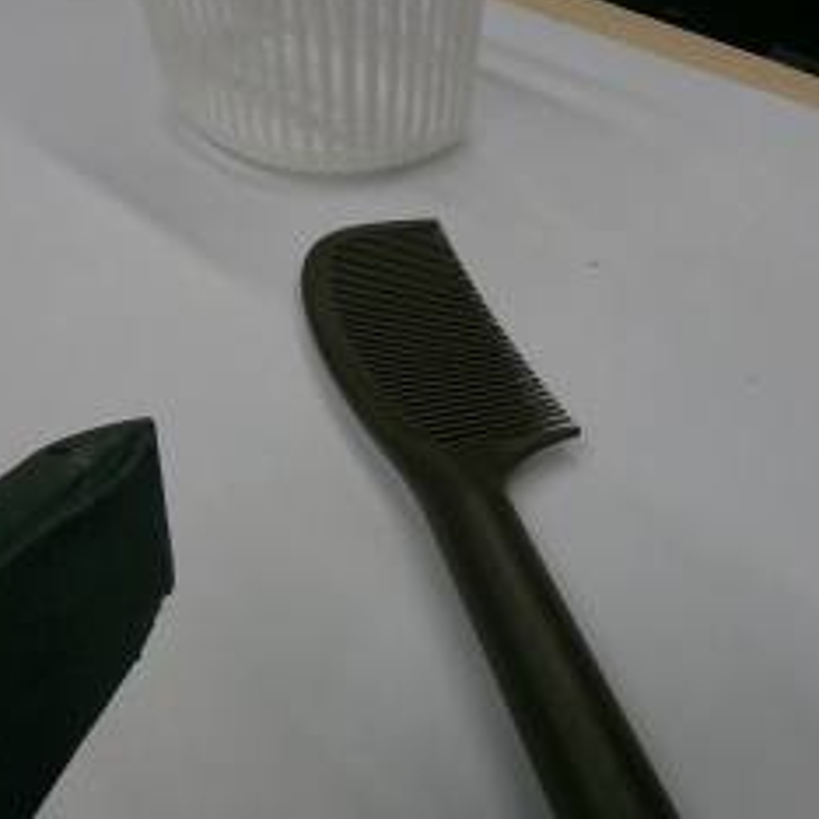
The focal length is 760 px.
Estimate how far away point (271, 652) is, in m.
0.151
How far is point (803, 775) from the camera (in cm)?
14.2
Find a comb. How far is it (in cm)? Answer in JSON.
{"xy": [460, 411], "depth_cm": 18.8}
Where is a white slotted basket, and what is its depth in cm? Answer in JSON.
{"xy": [320, 68], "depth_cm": 24.0}
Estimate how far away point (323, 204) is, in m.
0.260
